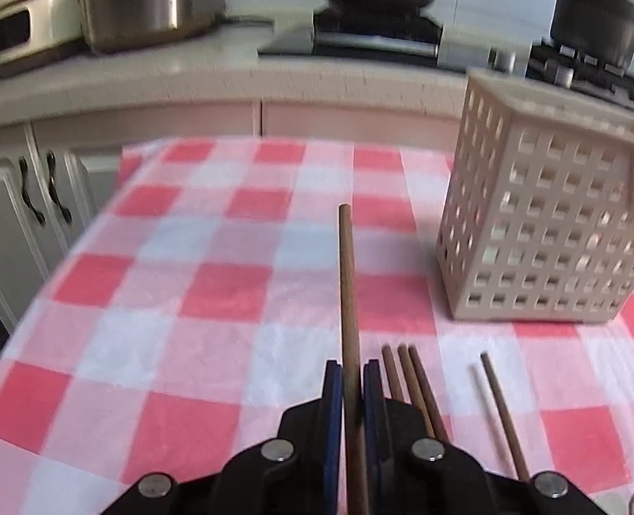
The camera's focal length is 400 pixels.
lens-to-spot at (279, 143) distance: 48 centimeters
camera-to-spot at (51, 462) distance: 16 centimeters
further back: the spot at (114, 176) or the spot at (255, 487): The spot at (114, 176)
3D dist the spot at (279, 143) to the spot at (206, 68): 13 centimeters
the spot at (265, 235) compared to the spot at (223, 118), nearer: The spot at (265, 235)
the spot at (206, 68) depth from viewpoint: 43 centimeters
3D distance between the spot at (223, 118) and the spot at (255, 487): 48 centimeters
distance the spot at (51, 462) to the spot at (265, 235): 23 centimeters
